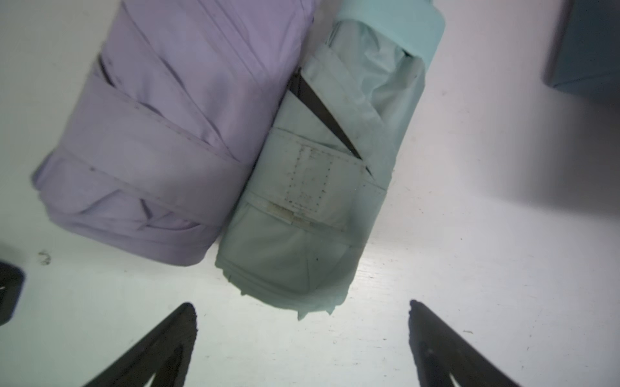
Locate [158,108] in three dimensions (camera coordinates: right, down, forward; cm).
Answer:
(-5.6, -3.0, 8.3)

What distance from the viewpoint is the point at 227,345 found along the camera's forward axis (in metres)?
0.146

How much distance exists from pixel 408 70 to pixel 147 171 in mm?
120

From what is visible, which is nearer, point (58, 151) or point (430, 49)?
point (58, 151)

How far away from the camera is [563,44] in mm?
138

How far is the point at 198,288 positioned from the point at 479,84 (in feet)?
0.715

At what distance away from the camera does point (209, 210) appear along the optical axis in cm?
9.8

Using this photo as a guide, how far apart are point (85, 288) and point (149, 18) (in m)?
0.140

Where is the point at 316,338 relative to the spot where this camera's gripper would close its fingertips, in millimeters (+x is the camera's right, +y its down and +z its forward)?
(8, 49, 61)

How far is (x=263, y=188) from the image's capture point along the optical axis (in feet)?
0.336

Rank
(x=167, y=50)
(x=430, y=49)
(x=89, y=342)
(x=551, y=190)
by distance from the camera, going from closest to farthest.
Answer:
1. (x=167, y=50)
2. (x=430, y=49)
3. (x=89, y=342)
4. (x=551, y=190)

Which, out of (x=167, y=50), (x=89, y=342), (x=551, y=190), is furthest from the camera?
(x=551, y=190)

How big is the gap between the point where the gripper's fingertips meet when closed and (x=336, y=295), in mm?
25

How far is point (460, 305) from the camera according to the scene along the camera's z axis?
17.3cm

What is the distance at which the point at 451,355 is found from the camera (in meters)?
0.068

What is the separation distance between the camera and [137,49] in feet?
0.257

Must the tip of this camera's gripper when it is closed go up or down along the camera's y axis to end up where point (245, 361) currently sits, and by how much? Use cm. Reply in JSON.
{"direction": "down", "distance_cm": 6.0}

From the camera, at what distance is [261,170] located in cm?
10.4

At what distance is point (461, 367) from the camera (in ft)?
0.210

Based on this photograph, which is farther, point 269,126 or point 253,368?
point 253,368

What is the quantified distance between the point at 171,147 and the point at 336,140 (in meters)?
0.068

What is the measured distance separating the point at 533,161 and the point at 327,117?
0.555 feet

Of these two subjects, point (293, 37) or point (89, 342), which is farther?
point (89, 342)

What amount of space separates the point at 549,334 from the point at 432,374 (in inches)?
8.59

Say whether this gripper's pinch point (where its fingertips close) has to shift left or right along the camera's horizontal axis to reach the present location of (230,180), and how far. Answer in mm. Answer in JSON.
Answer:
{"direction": "left", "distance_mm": 35}

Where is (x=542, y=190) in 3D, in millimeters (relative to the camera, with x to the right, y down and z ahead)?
(180, -1, 165)

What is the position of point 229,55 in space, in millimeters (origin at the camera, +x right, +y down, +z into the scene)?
(-30, -50, 86)
